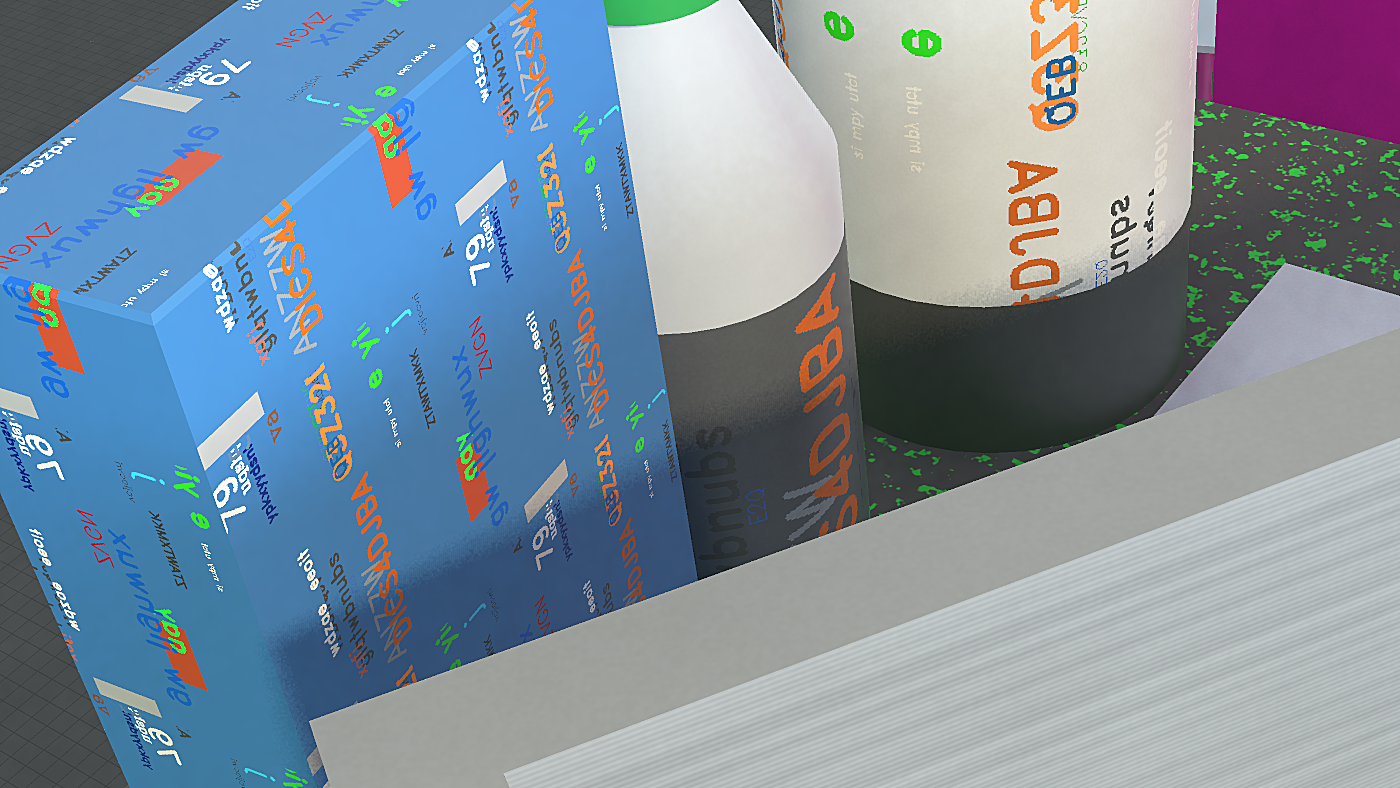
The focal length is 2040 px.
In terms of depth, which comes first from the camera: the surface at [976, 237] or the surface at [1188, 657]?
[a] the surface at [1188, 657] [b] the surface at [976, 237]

a

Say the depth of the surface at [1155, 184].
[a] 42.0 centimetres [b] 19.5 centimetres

a

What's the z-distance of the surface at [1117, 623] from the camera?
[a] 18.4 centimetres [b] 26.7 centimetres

a

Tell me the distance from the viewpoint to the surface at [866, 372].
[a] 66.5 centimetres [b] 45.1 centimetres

b

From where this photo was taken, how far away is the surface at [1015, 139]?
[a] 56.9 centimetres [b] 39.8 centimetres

b

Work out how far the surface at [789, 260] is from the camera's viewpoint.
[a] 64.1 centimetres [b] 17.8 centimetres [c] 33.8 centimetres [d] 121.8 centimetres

c

